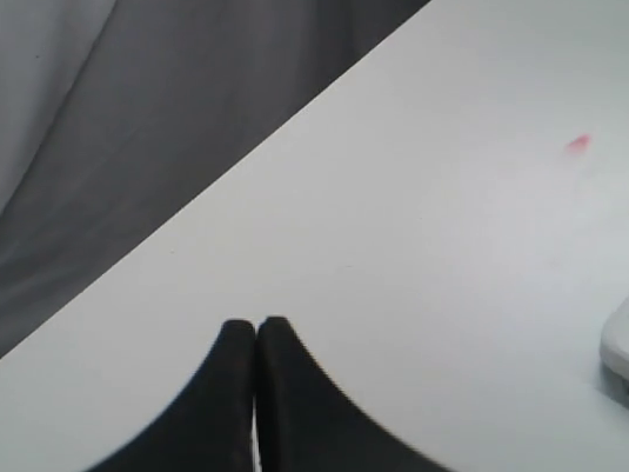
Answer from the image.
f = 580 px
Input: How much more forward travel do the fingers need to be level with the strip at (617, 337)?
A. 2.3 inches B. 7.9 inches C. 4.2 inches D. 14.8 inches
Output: B
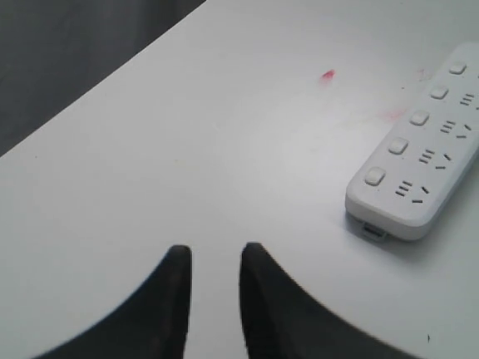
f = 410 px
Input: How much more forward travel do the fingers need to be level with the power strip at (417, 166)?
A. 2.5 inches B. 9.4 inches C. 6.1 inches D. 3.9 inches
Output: B
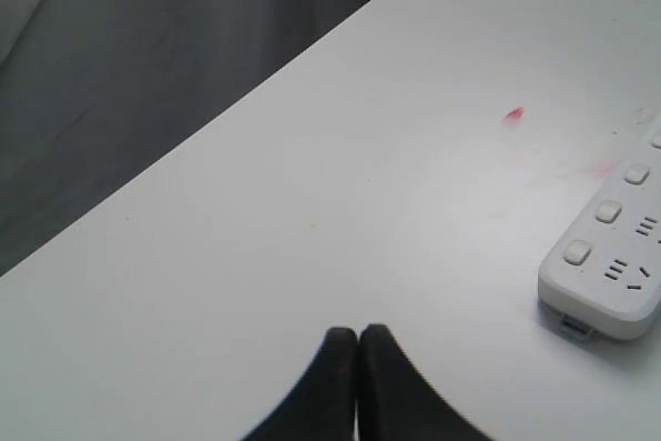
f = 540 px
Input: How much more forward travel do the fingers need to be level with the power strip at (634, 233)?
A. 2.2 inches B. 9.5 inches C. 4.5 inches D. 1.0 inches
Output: B
